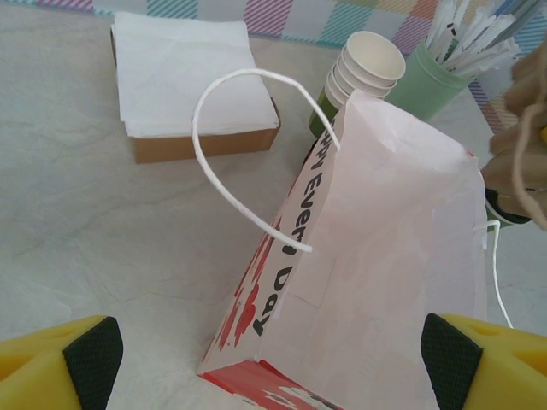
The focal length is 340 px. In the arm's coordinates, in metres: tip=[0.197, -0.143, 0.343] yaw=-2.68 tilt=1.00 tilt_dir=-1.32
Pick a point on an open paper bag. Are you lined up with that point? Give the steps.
Open paper bag: at (385, 256)
Spot straight below the gripper: (176, 378)
Offset right in the picture ≈ 0.179 m
Offset up in the picture ≈ 0.105 m
Picture right, in the arm's axes = (cos(yaw), sin(yaw)) = (cos(-2.68), sin(-2.68)) = (-0.895, -0.445)
Picture up, in the arm's axes = (-sin(yaw), cos(yaw)) = (0.445, -0.895)
Move = offset right * picture right + offset up * picture up = 0.179 * (-0.895, -0.445) + 0.105 * (0.445, -0.895) = (-0.113, -0.174) m
New position = tip + move = (0.197, -0.143) + (-0.113, -0.174) = (0.084, -0.317) m
Length of the move = sqrt((-0.113)^2 + (-0.174)^2) = 0.207 m
Lined up (within 0.02 m)? 0.207 >= 0.02, so no
